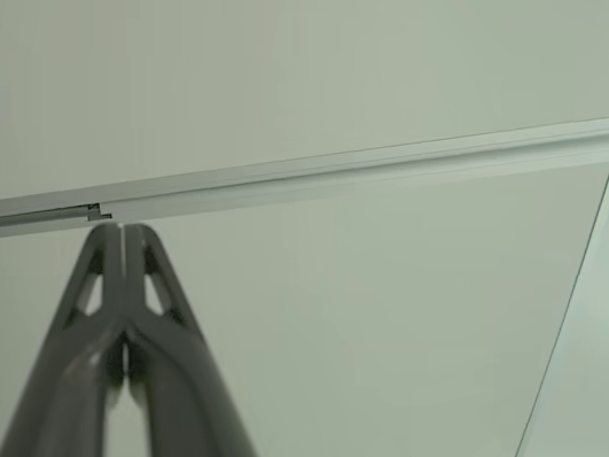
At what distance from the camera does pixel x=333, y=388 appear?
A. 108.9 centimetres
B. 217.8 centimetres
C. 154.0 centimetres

A

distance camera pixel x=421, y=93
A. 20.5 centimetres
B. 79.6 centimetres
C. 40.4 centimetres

B

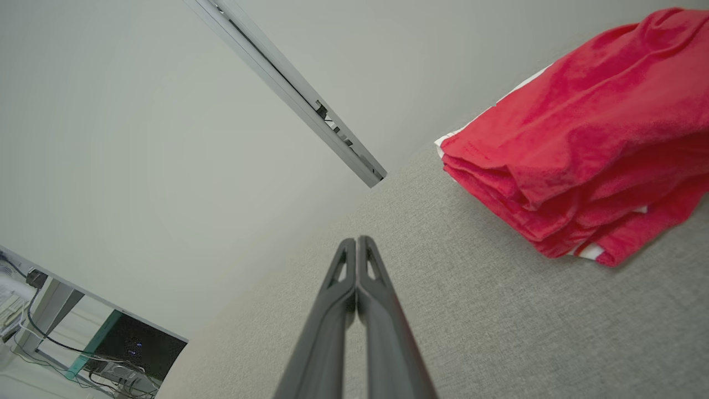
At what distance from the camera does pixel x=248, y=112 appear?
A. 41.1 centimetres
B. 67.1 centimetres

B

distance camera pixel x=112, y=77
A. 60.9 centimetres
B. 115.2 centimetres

A

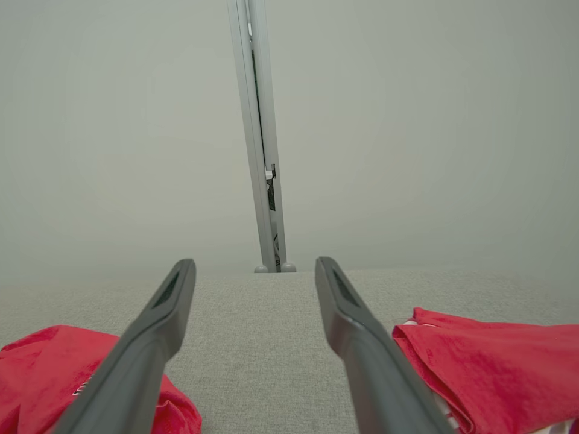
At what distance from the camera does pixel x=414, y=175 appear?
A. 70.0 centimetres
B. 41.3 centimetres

A

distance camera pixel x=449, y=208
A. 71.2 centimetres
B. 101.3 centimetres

A

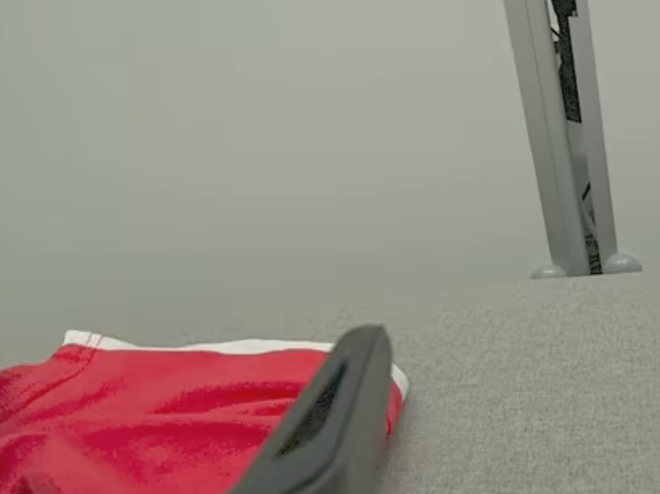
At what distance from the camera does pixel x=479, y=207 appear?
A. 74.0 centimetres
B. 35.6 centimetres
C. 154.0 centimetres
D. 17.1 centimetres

A

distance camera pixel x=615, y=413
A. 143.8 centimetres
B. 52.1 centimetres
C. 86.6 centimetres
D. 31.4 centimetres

D

